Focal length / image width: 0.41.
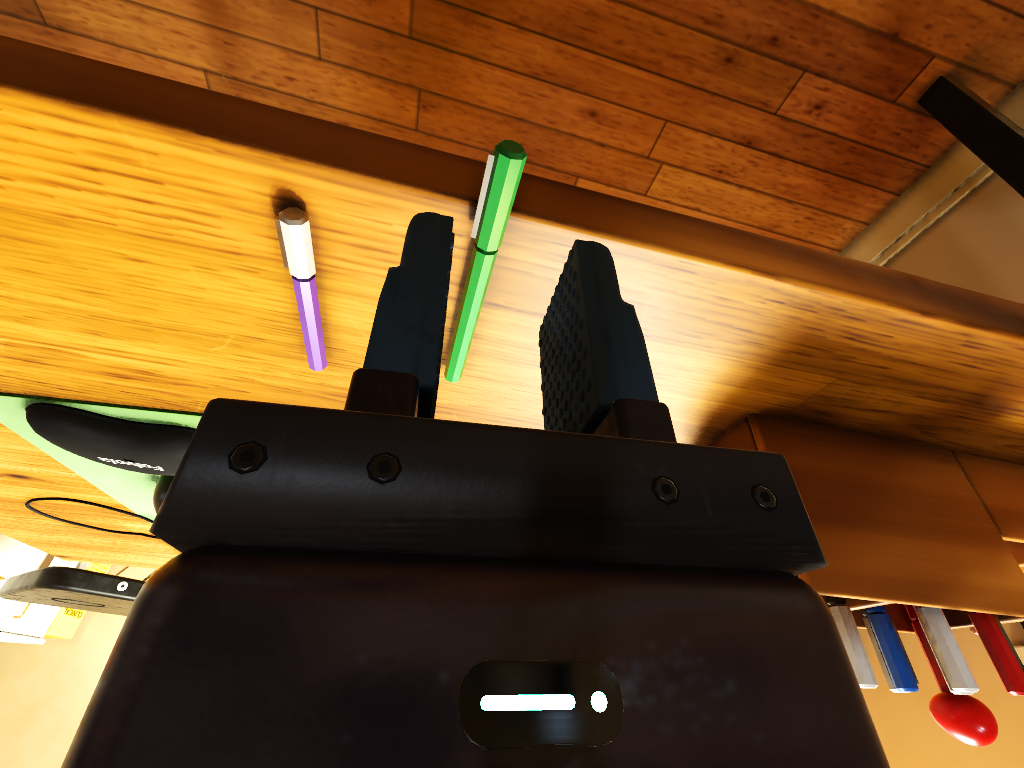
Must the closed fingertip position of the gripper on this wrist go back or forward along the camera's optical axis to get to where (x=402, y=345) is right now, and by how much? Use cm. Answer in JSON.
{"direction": "back", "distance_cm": 4.5}

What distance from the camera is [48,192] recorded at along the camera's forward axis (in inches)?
6.81

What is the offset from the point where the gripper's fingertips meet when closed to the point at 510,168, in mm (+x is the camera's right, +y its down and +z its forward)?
(2, -42, 19)

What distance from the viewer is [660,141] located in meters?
0.877

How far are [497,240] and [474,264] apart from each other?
0.016 m

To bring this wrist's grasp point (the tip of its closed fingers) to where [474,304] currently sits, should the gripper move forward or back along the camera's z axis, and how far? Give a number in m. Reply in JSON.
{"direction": "forward", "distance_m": 0.071}

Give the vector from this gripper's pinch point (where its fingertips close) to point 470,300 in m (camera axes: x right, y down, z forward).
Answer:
(-0.016, -0.008, 0.069)

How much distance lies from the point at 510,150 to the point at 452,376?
5.03 inches

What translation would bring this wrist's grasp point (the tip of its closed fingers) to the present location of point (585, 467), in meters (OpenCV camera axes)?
(0.014, 0.043, -0.059)

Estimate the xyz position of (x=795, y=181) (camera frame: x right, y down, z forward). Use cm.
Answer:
(59.8, -42.7, 93.2)

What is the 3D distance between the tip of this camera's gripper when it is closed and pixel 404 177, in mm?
72

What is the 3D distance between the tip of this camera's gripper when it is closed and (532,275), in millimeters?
73

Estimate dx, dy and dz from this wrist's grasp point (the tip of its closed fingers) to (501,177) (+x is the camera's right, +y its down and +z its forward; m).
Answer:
(-0.001, -0.040, 0.022)

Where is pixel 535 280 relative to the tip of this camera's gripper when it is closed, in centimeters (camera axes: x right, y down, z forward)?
(1.3, -1.7, 7.1)

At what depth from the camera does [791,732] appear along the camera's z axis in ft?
0.175

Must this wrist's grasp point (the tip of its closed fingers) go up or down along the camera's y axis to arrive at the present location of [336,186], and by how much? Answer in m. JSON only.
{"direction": "up", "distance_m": 0.045}

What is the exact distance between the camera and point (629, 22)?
72.7 cm

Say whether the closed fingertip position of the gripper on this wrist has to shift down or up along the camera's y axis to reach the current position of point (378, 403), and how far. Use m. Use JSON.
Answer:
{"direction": "down", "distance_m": 0.033}

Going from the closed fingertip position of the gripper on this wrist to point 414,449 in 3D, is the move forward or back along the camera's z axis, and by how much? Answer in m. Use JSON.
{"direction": "back", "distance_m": 0.063}
